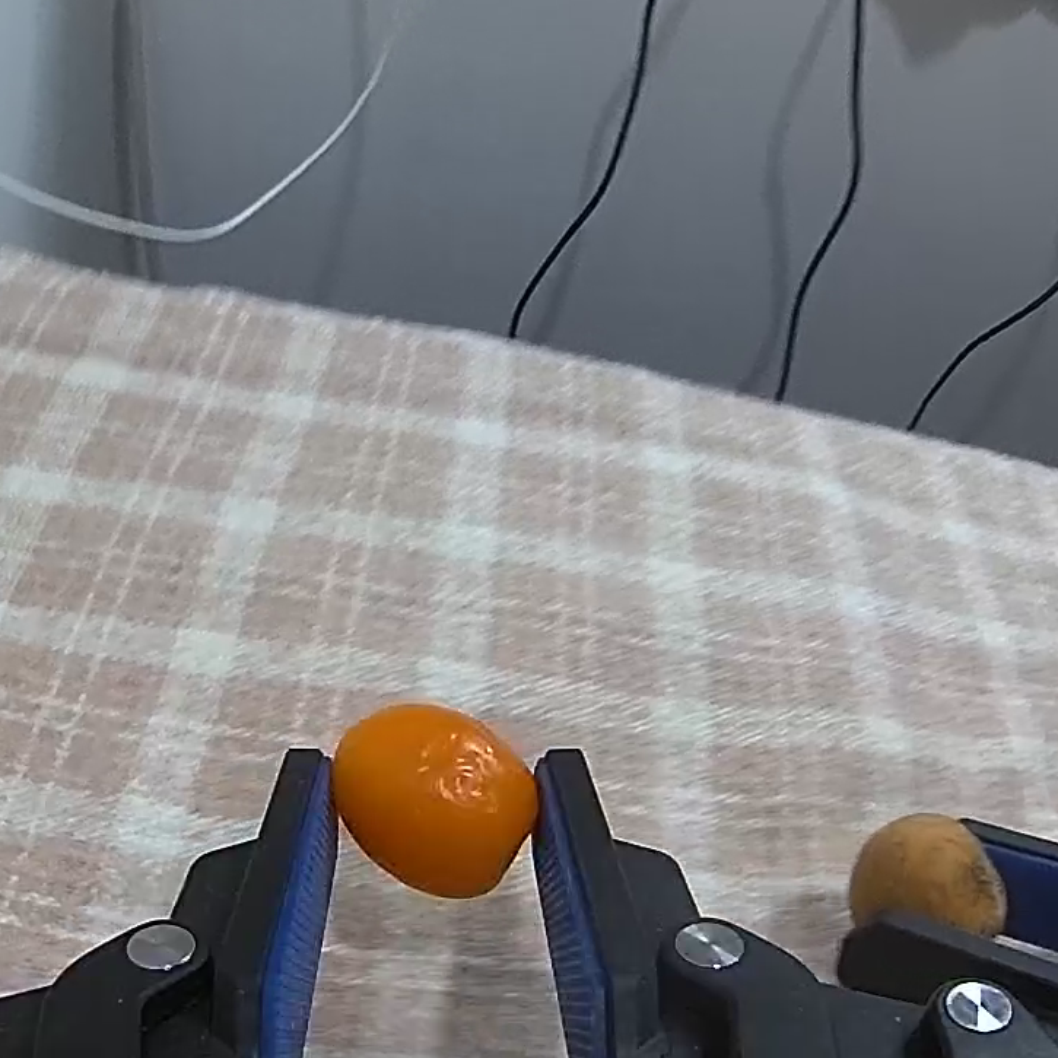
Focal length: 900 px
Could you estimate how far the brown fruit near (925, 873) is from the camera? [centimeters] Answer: 12.0cm
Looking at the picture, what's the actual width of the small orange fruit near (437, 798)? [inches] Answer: 1.1in
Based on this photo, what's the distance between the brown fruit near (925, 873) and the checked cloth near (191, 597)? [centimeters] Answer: 14.6cm
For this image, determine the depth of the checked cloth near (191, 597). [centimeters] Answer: 17.9cm
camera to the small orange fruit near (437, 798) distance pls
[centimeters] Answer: 11.1cm
